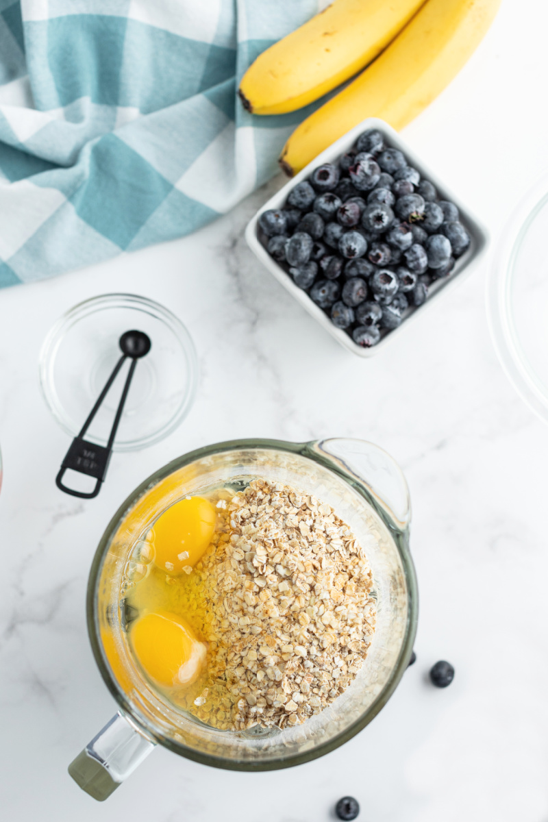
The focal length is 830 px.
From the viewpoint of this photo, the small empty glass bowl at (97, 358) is 47.7 cm away.
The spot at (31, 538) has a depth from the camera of 45.6 cm.
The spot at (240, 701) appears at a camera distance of 37.7 cm.
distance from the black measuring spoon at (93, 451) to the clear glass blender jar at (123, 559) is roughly 6.8 cm
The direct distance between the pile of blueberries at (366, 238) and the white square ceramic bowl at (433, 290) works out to 4.7 cm.
